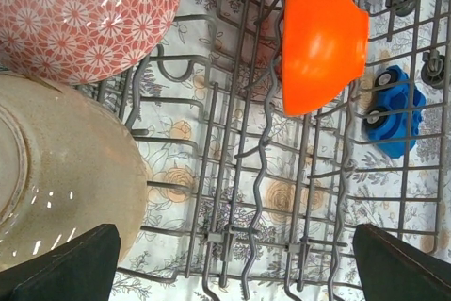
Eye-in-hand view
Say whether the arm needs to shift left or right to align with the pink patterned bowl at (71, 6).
left
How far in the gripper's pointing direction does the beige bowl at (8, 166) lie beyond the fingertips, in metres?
~0.017 metres
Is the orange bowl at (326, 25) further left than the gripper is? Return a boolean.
false
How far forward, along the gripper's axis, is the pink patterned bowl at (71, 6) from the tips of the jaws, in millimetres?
~91 millimetres
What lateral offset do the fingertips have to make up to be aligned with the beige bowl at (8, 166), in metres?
left by 0.086 metres
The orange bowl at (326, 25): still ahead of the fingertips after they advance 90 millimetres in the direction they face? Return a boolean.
true
